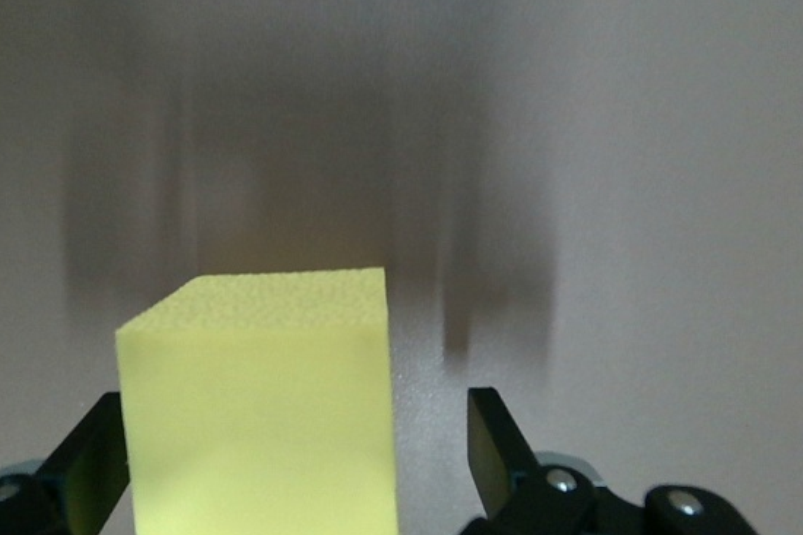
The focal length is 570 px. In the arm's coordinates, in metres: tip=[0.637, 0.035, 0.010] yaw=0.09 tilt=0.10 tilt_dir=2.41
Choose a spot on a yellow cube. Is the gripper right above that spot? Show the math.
Yellow cube: at (259, 407)
Going straight down, the gripper lands at: (303, 401)
Gap right in the image: about -0.003 m
Gap up in the image: about 0.018 m
Image right, in the arm's axes = (cos(yaw), sin(yaw)) = (cos(0.09), sin(0.09)) = (0.996, 0.090)
Image up, in the arm's axes = (-sin(yaw), cos(yaw)) = (-0.090, 0.996)
Move = gap right * image right + gap up * image up = -0.003 * (0.996, 0.090) + 0.018 * (-0.090, 0.996) = (-0.005, 0.018) m
New position = tip + move = (0.637, 0.035) + (-0.005, 0.018) = (0.632, 0.053) m
Distance to move = sqrt((-0.005)^2 + 0.018^2) = 0.019 m
Lined up (within 0.02 m)? 0.019 < 0.02, so yes
